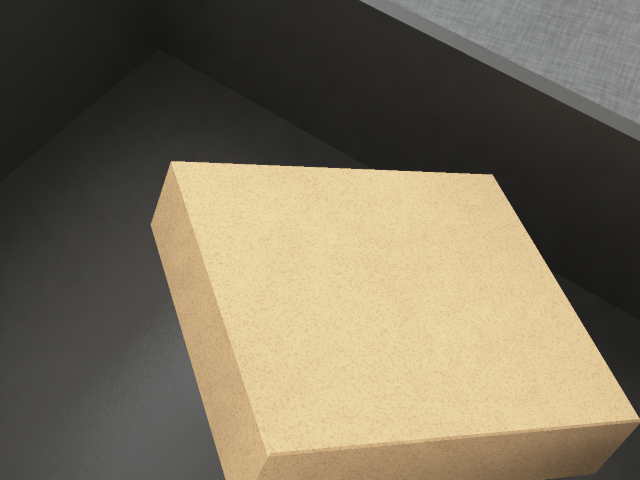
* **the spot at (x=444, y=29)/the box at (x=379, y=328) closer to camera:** The box at (x=379, y=328)
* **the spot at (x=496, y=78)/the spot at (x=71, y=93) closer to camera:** The spot at (x=496, y=78)
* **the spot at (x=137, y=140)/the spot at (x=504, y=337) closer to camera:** The spot at (x=504, y=337)
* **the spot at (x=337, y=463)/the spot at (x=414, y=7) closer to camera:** The spot at (x=337, y=463)
